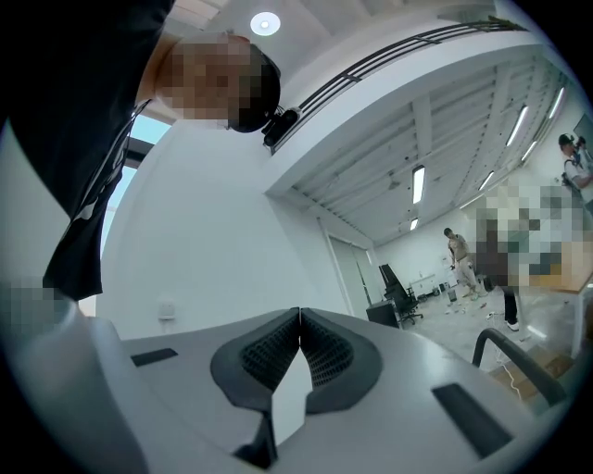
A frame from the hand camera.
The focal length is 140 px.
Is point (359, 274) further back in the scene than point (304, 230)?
yes

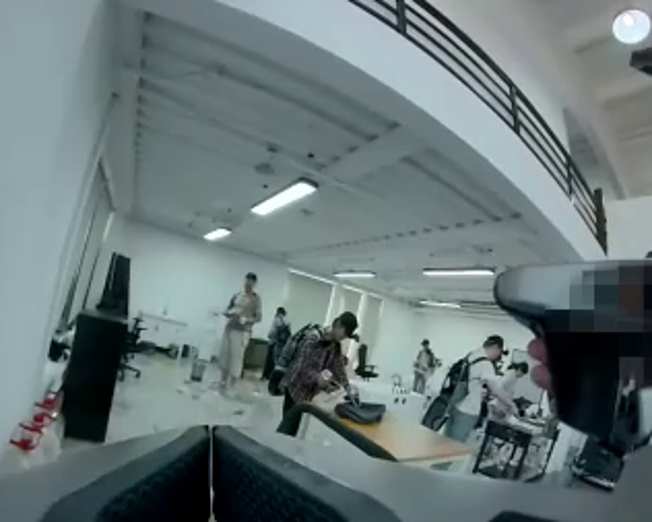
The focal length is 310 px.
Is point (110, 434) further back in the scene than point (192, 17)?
yes

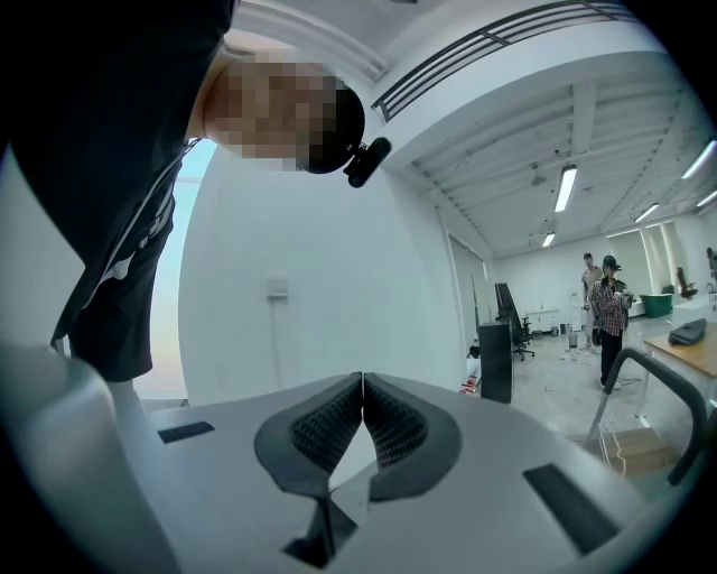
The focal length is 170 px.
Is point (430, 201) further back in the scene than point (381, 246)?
yes

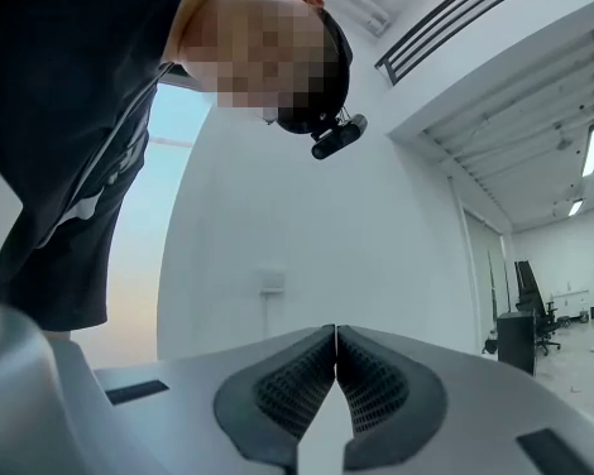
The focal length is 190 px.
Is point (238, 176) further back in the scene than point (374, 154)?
no

